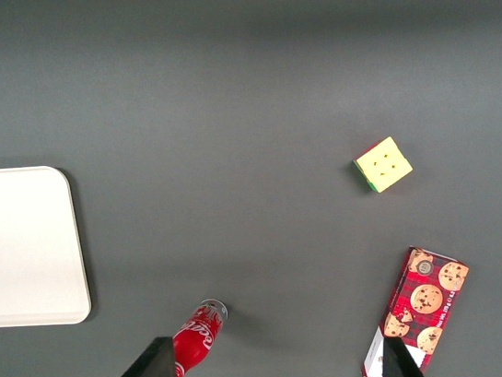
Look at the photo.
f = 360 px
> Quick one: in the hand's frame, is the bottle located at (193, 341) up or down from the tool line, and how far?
down by 150 mm
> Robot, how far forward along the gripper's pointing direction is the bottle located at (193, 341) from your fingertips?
307 mm
